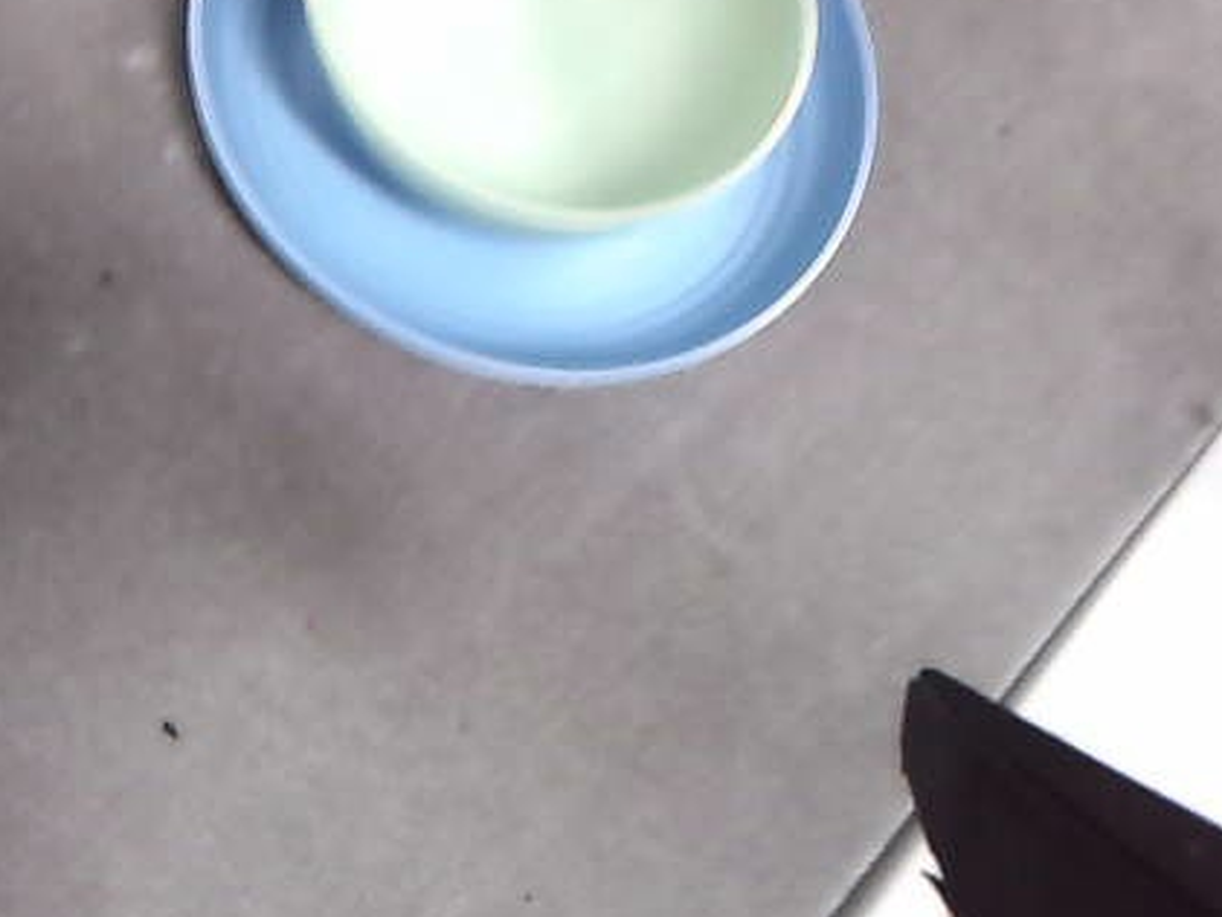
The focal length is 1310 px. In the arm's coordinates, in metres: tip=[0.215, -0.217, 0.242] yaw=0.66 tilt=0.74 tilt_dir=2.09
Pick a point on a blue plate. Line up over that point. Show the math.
Blue plate: at (648, 297)
Spot straight below the gripper: (320, 841)
Error right in the picture: about 0.090 m
Error up in the picture: about 0.148 m
Picture right, in the arm's axes = (cos(yaw), sin(yaw)) = (cos(0.66), sin(0.66)) = (0.790, 0.613)
Picture up, in the arm's axes = (-sin(yaw), cos(yaw)) = (-0.613, 0.790)
Move = error right * picture right + error up * picture up = 0.090 * (0.790, 0.613) + 0.148 * (-0.613, 0.790) = (-0.020, 0.172) m
New position = tip + move = (0.215, -0.217) + (-0.020, 0.172) = (0.195, -0.045) m
Length of the move = sqrt((-0.020)^2 + 0.172^2) = 0.173 m
Already lined up (within 0.02 m)? 0.173 >= 0.02, so no
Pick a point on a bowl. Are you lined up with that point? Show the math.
Bowl: at (564, 18)
Spot straight below the gripper: (320, 841)
Error right in the picture: about 0.068 m
Error up in the picture: about 0.238 m
Picture right, in the arm's axes = (cos(yaw), sin(yaw)) = (cos(0.66), sin(0.66)) = (0.790, 0.613)
Picture up, in the arm's axes = (-sin(yaw), cos(yaw)) = (-0.613, 0.790)
Move = error right * picture right + error up * picture up = 0.068 * (0.790, 0.613) + 0.238 * (-0.613, 0.790) = (-0.092, 0.230) m
New position = tip + move = (0.215, -0.217) + (-0.092, 0.230) = (0.123, 0.013) m
Length of the move = sqrt((-0.092)^2 + 0.230^2) = 0.248 m
Lined up (within 0.02 m)? 0.248 >= 0.02, so no
